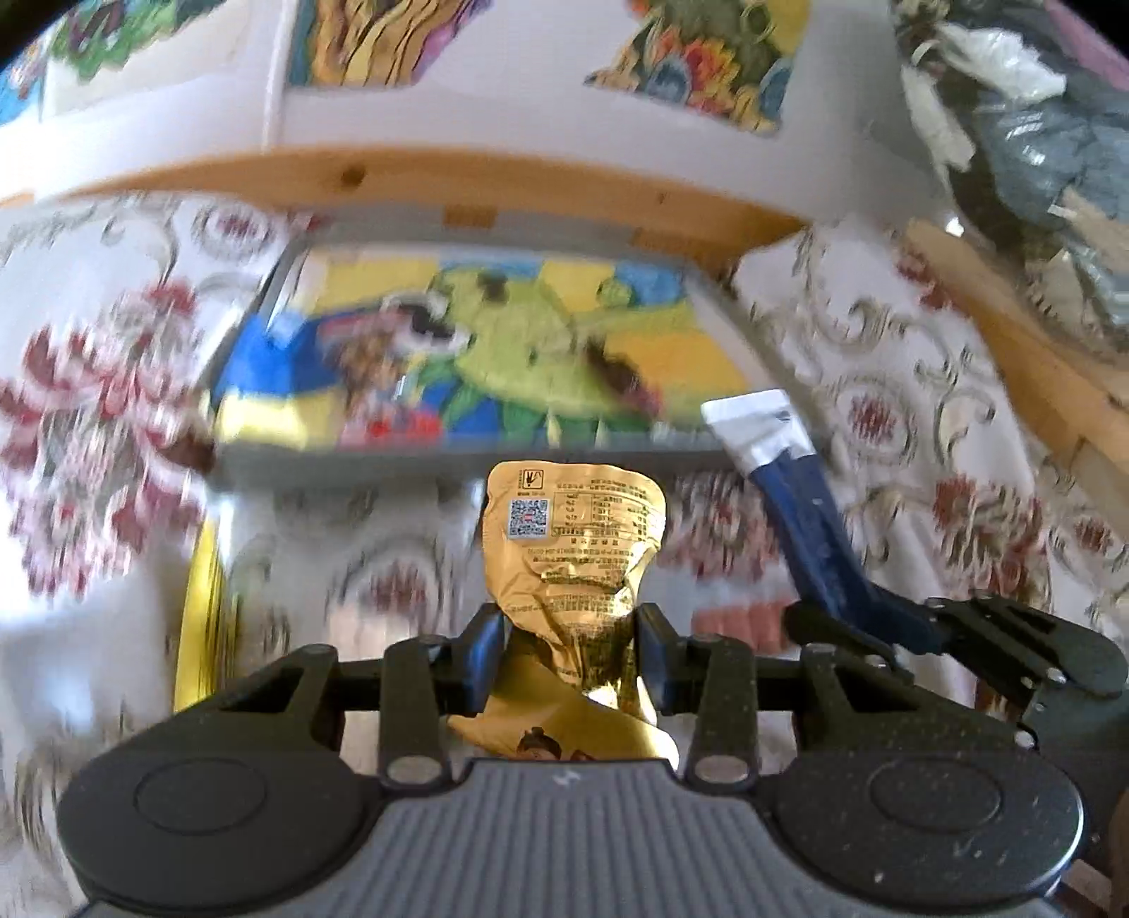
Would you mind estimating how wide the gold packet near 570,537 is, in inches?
roughly 1.8 inches
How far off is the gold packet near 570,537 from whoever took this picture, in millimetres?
About 156 millimetres from the camera.
